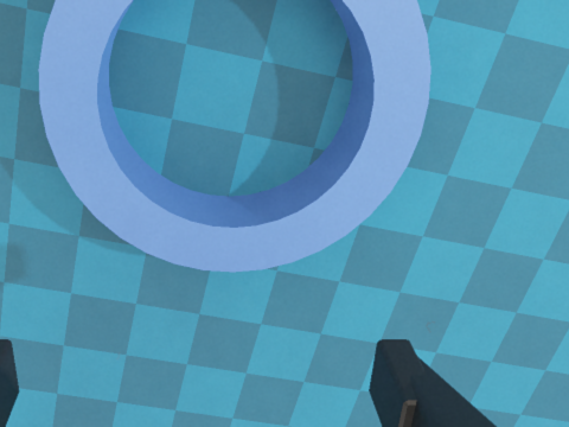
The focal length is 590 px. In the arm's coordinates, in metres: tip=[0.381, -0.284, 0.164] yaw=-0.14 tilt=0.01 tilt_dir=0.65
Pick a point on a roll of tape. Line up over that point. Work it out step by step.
Roll of tape: pixel (245, 218)
Where the gripper would land: (195, 177)
Gap right in the image ≈ 0.016 m
Gap up in the image ≈ -0.007 m
Image right, in the arm's axes = (cos(yaw), sin(yaw)) = (cos(-0.14), sin(-0.14)) = (0.990, -0.140)
Image up, in the arm's axes = (-sin(yaw), cos(yaw)) = (0.140, 0.990)
Move = gap right * image right + gap up * image up = 0.016 * (0.990, -0.140) + (-0.007) * (0.140, 0.990) = (0.015, -0.009) m
Target = tip + move = (0.381, -0.284) + (0.015, -0.009) = (0.396, -0.293) m
Distance to move = sqrt(0.015^2 + (-0.009)^2) = 0.017 m
Lined up before the move (within 0.02 m)? 0.017 < 0.02, so yes
